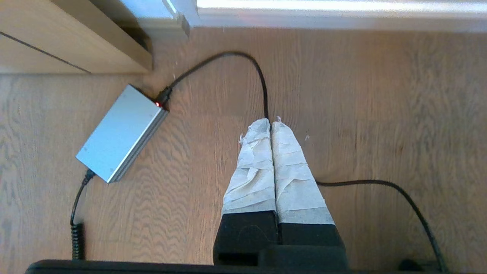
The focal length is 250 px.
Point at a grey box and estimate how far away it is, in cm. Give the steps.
Pixel: (134, 117)
Edge pixels: (94, 172), (148, 98)
Span in the image = √((148 − 94)² + (172 − 98)²) = 92 px
Real span ≈ 21.4 cm
Distance = focal length × real span ÷ span in the image = 250 × 21.4 ÷ 92 = 58.2 cm
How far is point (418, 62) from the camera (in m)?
0.598
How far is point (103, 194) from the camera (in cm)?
62.9
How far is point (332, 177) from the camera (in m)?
0.600
